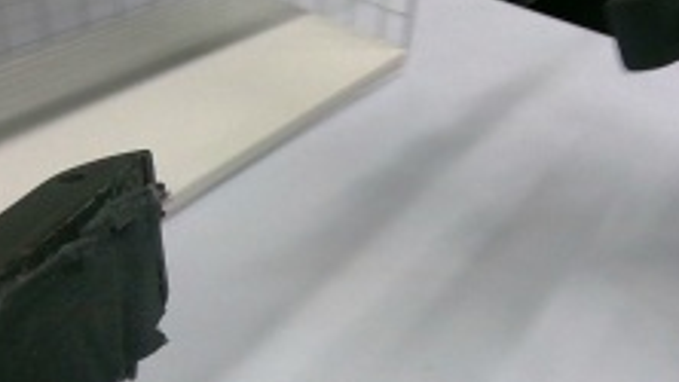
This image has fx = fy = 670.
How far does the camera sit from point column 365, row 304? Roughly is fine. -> About 11 in.
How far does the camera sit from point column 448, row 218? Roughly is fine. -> About 13 in.
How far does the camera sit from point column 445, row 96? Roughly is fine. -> About 17 in.
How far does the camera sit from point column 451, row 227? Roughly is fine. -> About 13 in.
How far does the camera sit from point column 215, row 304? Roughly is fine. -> About 11 in.
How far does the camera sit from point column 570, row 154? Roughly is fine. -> About 15 in.
